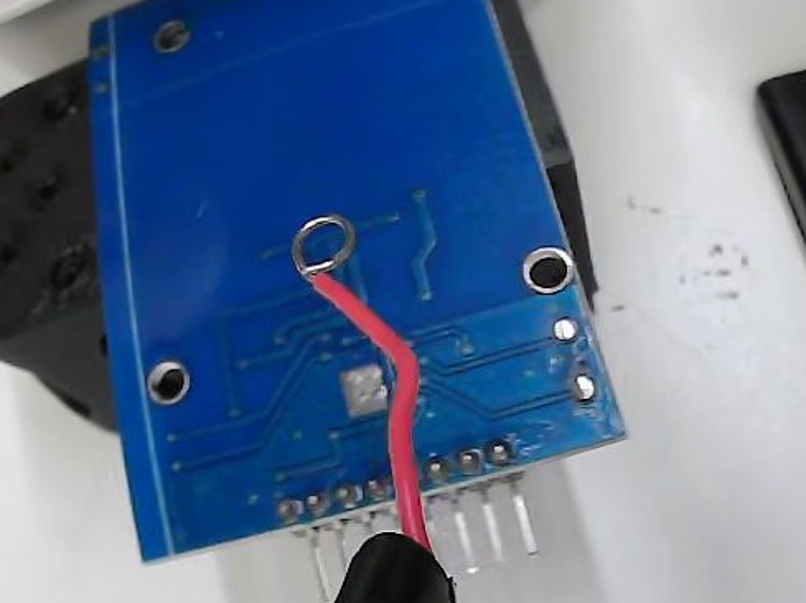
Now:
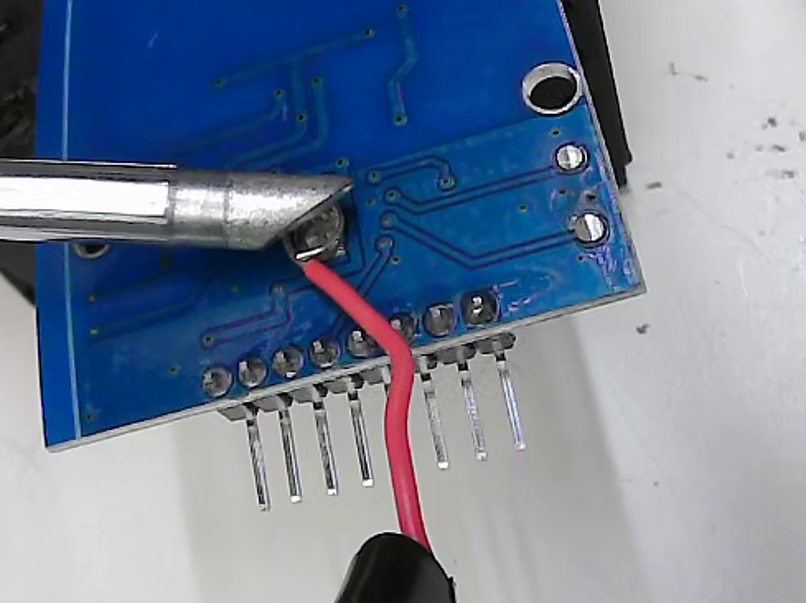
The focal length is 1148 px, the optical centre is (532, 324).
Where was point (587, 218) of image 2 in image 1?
[580, 380]
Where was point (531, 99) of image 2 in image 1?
[531, 278]
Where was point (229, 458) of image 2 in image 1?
[262, 547]
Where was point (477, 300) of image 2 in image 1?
[497, 447]
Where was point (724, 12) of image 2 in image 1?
[676, 147]
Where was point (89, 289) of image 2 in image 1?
[167, 429]
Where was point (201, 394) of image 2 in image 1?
[277, 520]
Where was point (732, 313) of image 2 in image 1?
[686, 419]
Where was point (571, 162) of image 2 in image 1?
[565, 334]
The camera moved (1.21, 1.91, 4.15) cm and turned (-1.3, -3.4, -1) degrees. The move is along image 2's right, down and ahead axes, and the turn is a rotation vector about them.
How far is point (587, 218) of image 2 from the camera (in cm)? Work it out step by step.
Match in image 1: (580, 380)
Lens distortion: small
Corrected for the turn = (580, 380) rotated by (1.3, 3.4, 1) degrees = (648, 356)
Disparity in y = 356 - 218 = 138 px
Pixels from centre = 356 - 324 = 32 px
Depth = (focal length * move down - pixels from centre * move ahead) / disparity = (1148 * 1.91 - 32 * 4.15) / 138 = (2192.68 - 132.8) / 138 = 2059.88 / 138 = 14.9 cm
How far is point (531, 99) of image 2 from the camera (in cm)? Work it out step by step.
Match in image 1: (531, 278)
Lens distortion: small
Corrected for the turn = (531, 278) rotated by (1.3, 3.4, 1) degrees = (600, 252)
Disparity in y = 252 - 99 = 153 px
Pixels from centre = 252 - 324 = -72 px
Depth = (focal length * move down - pixels from centre * move ahead) / disparity = (1148 * 1.91 - (-72) * 4.15) / 153 = (2192.68 - (-298.8)) / 153 = 2491.48 / 153 = 16.3 cm
